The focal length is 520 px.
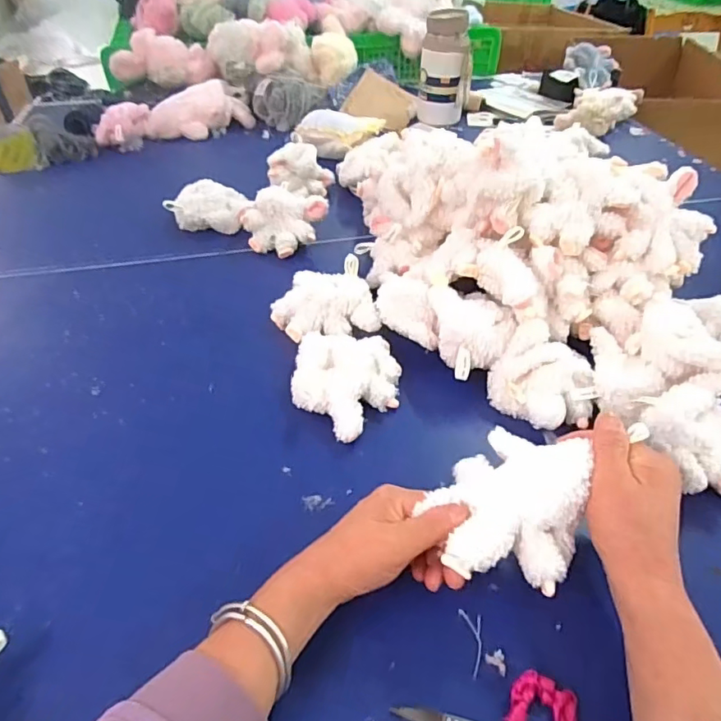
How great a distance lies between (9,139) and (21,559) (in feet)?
2.81

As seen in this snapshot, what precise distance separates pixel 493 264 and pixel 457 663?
38.7cm

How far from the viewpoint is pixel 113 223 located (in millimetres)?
837

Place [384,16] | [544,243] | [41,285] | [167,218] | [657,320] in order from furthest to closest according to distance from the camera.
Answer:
[384,16] → [167,218] → [41,285] → [544,243] → [657,320]

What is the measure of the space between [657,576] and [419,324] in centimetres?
33.2

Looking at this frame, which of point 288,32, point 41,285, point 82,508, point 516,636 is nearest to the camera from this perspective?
point 516,636

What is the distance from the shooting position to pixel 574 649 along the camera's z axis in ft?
1.26

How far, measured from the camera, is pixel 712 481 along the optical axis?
45.1 cm

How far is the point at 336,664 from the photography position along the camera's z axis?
0.37 m

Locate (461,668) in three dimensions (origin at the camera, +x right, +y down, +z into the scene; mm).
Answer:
(73, 223, 379)

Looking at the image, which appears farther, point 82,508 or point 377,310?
point 377,310

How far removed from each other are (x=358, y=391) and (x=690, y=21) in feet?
7.07

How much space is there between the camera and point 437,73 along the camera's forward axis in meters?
1.05

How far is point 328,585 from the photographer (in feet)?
1.19

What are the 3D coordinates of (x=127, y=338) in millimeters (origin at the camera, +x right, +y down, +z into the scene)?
(-280, -26, 631)

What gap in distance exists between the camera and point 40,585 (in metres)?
0.41

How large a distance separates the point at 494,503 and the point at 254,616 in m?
0.18

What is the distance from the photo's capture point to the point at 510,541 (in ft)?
1.19

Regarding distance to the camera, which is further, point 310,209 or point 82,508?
point 310,209

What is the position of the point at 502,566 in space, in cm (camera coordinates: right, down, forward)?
(11.5, 16.7, 42.5)

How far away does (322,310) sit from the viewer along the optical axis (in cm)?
61.9

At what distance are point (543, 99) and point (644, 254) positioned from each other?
28.62 inches

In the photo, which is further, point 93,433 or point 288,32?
point 288,32
